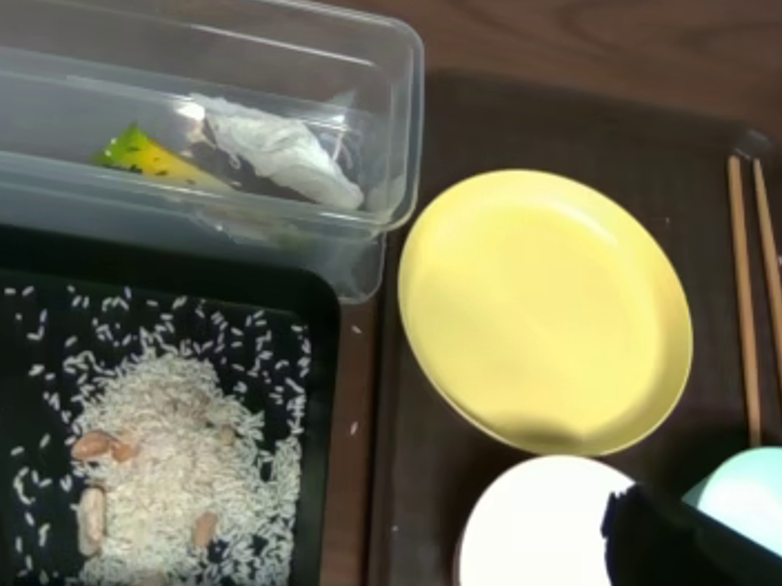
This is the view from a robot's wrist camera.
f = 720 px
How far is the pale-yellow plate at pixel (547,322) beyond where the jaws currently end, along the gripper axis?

31.6 centimetres

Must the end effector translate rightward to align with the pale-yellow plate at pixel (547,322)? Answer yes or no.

yes

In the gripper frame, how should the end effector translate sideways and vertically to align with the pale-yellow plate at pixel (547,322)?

15.0 centimetres right; 15.2 centimetres down

